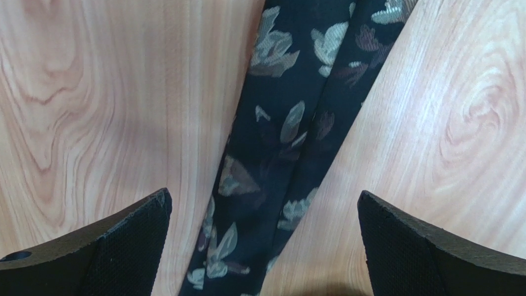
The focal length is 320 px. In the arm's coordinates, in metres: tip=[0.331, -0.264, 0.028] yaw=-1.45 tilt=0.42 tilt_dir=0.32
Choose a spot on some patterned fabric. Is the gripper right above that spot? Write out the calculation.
Patterned fabric: pixel (334, 18)
Going straight down, the gripper lands at: (265, 190)
Error right in the image ≈ 0.026 m
Error up in the image ≈ 0.076 m
Image right, in the arm's axes = (cos(yaw), sin(yaw)) = (cos(-1.45), sin(-1.45)) = (0.121, -0.993)
Image up, in the arm's axes = (-sin(yaw), cos(yaw)) = (0.993, 0.121)
Move = error right * image right + error up * image up = 0.026 * (0.121, -0.993) + 0.076 * (0.993, 0.121) = (0.079, -0.017) m
Target = tip + move = (0.331, -0.264) + (0.079, -0.017) = (0.410, -0.281) m
Length of the move = sqrt(0.079^2 + (-0.017)^2) = 0.081 m
Lined up (within 0.02 m)? 0.081 >= 0.02, so no
